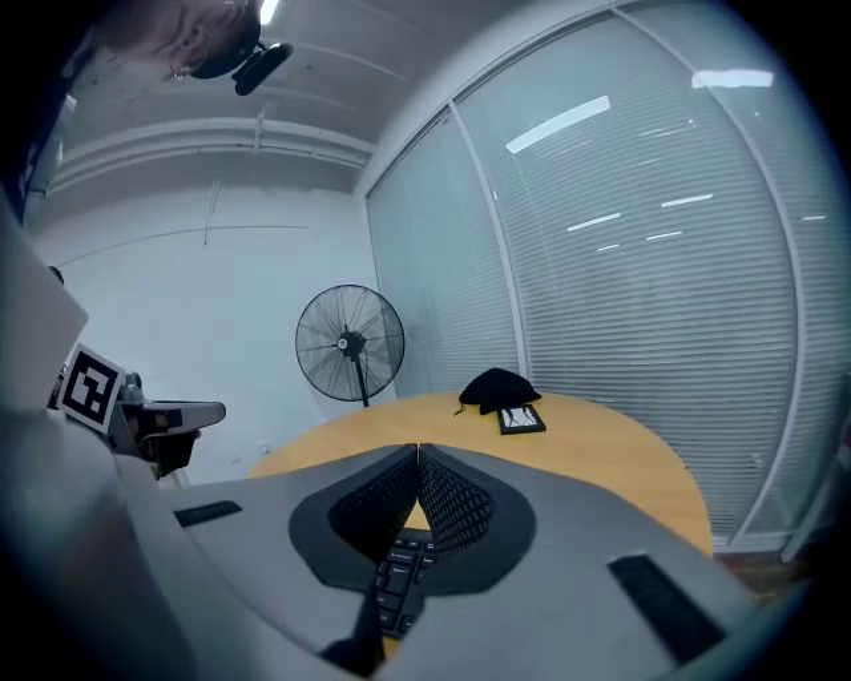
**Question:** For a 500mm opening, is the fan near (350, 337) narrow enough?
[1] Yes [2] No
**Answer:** 2

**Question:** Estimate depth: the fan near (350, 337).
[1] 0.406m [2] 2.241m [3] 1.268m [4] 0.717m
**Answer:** 3

